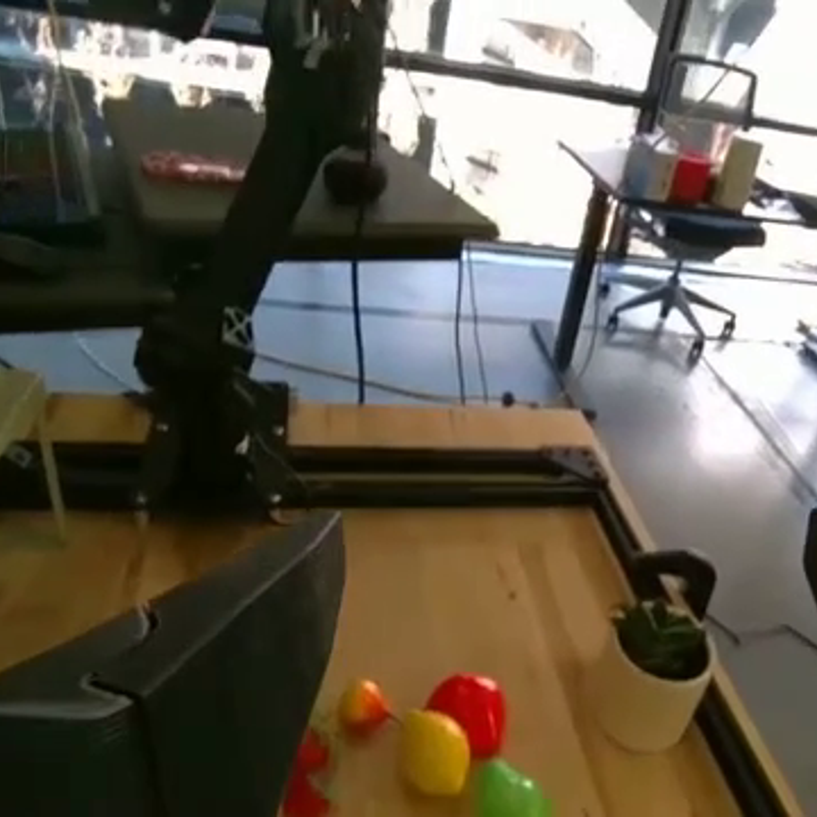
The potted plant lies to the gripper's right.
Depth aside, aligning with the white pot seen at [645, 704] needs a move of 2.9 in to the right and 12.1 in down.
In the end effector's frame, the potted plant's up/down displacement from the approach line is 11.1 in down.
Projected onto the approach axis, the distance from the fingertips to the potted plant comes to 12.3 in.
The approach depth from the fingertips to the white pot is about 11.8 in.
